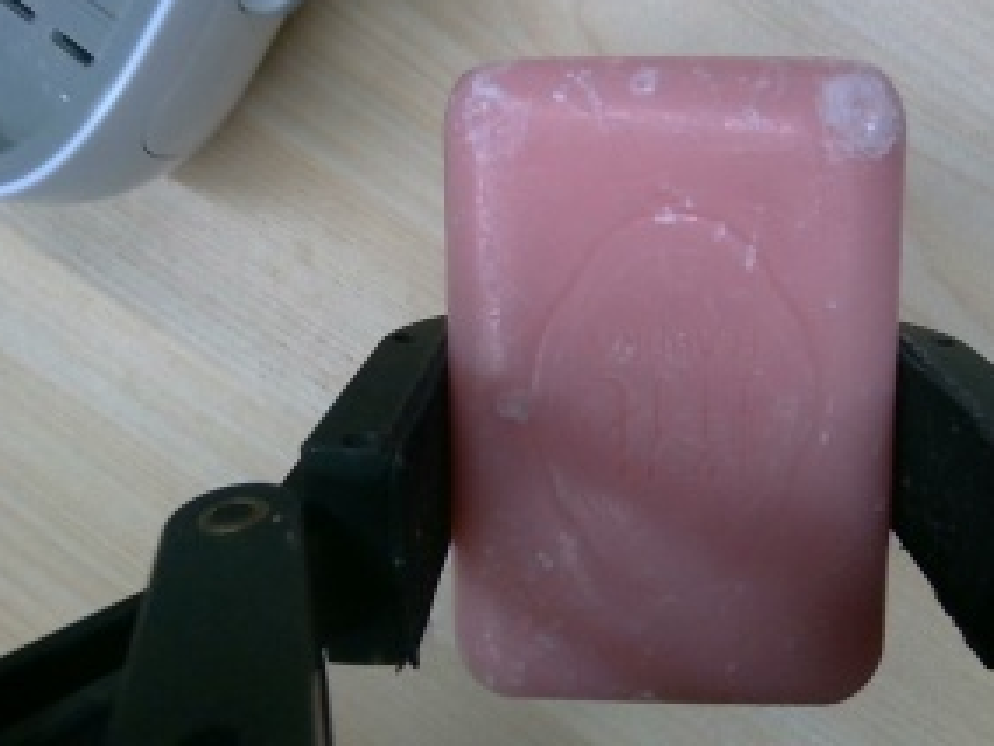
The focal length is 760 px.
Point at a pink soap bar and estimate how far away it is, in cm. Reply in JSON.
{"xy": [677, 187], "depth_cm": 8.0}
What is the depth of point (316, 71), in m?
0.17
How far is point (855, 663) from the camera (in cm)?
8.6
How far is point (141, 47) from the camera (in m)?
0.12
